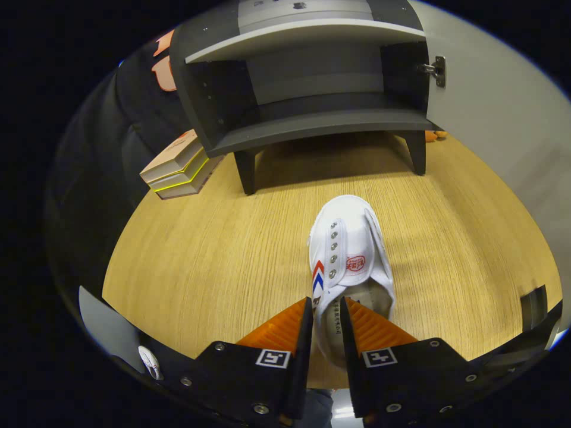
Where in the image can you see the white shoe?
(351,249)

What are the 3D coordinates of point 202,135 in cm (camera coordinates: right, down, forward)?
(-11.3, -11.5, 22.1)

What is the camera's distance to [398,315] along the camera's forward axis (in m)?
0.132

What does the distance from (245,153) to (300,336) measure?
25.9 centimetres

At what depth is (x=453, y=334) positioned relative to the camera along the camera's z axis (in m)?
0.093

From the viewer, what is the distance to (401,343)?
0.063 meters

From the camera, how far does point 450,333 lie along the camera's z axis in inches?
3.80

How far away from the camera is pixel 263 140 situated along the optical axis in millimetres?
219

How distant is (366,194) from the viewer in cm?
24.3

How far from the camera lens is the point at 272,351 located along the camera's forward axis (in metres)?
0.068

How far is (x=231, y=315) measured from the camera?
7.25 inches

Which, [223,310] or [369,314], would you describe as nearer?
[369,314]

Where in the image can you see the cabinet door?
[500, 119]

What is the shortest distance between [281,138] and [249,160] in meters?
0.080

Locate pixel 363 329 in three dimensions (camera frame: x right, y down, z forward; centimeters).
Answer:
(4.0, 7.4, 8.4)

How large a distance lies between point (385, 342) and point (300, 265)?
139mm

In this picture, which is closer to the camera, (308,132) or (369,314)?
(369,314)

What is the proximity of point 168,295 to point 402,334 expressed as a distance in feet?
0.986

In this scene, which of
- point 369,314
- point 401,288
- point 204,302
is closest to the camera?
point 369,314

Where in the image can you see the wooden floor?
(209, 249)

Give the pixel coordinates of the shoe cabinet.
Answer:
[310,83]
